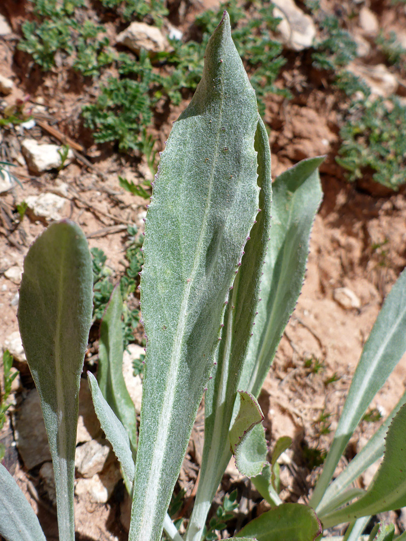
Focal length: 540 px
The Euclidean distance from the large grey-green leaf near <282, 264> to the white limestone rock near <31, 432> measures 136 mm.
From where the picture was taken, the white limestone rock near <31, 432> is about 244 mm away.
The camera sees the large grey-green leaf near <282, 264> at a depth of 242 mm.
